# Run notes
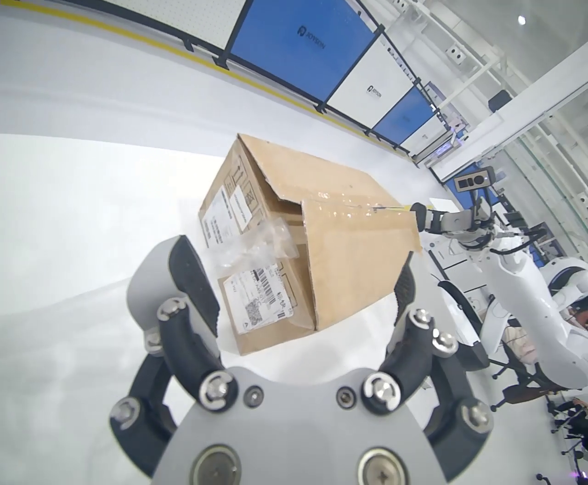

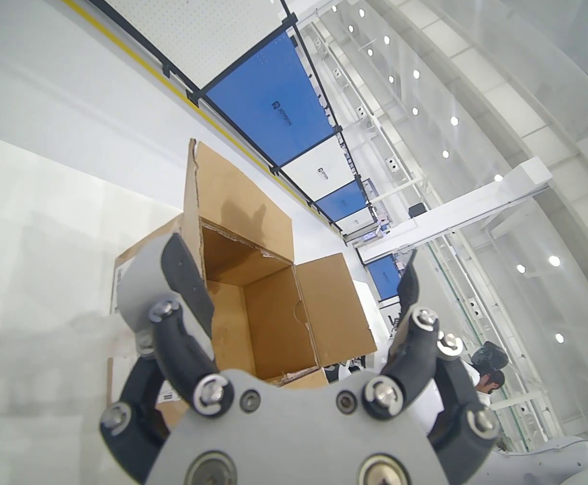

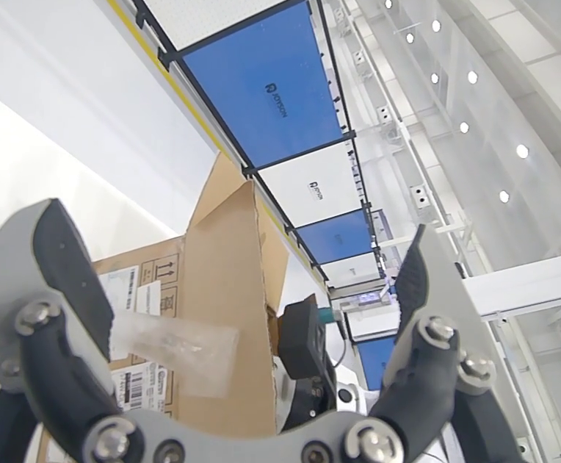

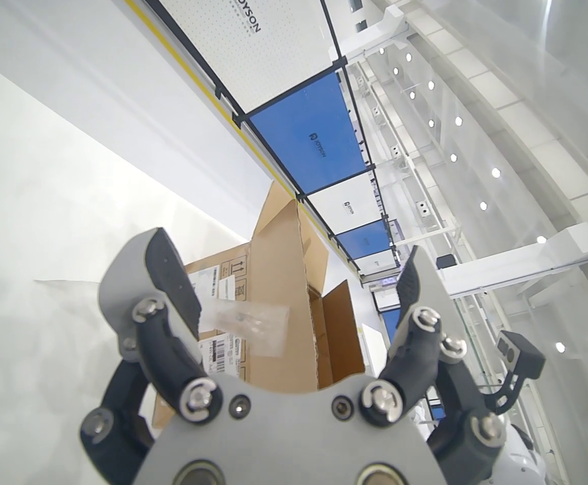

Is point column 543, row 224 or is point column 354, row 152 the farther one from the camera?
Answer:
That's point column 543, row 224.
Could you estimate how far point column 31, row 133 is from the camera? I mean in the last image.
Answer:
Around 0.276 m.
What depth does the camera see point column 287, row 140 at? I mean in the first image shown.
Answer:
Estimated at 2.109 m.
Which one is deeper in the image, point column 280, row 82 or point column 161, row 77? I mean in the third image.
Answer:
Point column 280, row 82 is deeper.
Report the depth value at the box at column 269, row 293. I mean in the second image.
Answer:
I'd estimate 0.554 m.
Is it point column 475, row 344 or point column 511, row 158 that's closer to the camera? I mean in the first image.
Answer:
Point column 475, row 344.
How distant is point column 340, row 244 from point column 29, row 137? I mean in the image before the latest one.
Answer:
Just about 4.836 m.
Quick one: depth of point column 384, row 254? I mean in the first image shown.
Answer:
I'd estimate 0.302 m.
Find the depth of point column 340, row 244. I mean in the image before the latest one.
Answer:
About 5.082 m from the camera.
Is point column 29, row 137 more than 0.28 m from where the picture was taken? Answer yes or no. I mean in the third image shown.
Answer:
Yes.
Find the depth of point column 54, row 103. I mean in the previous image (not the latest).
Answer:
Looks like 1.295 m.
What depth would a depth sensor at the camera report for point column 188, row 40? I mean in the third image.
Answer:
The camera is 2.263 m from point column 188, row 40.
